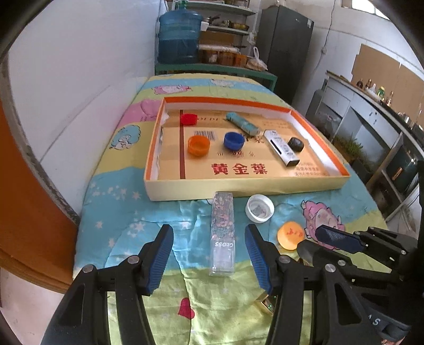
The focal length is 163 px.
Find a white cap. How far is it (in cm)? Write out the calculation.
Position in the image: (260, 208)
Edges: (248, 199), (270, 218)
Size in the image = sqrt((270 - 248)**2 + (218 - 199)**2) = 29 px
Actual size ~ 3.1 cm
Depth = focal length * actual size / size in the image = 163 * 3.1 / 29 = 17.4 cm
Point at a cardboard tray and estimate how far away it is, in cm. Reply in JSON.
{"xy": [238, 189], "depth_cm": 16.9}
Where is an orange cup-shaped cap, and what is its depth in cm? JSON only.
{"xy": [199, 145], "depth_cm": 21.7}
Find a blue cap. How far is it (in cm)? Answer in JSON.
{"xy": [234, 140], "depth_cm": 23.1}
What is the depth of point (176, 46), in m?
0.70
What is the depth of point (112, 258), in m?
0.12
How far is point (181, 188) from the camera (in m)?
0.15
